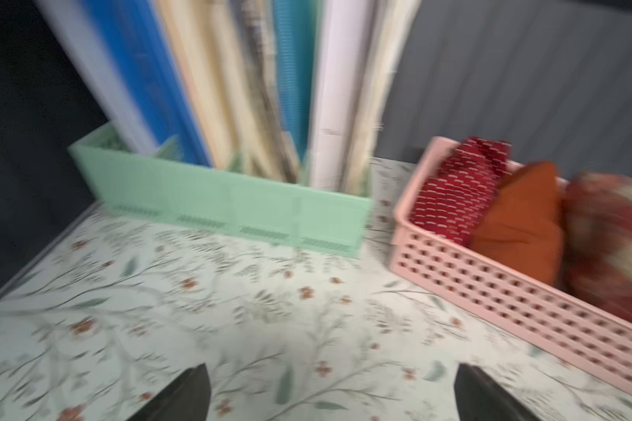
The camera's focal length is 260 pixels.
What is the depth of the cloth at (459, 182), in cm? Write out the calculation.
Real size: about 8.6 cm
Opposite edges: (437, 172), (494, 199)
Apparent size = sqrt((494 - 437)^2 + (199 - 172)^2) = 63 px
Depth = focal length * real size / apparent size = 260 * 8.6 / 63 = 35.5 cm
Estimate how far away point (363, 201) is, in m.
0.283
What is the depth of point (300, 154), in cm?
34.4
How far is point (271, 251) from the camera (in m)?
0.331
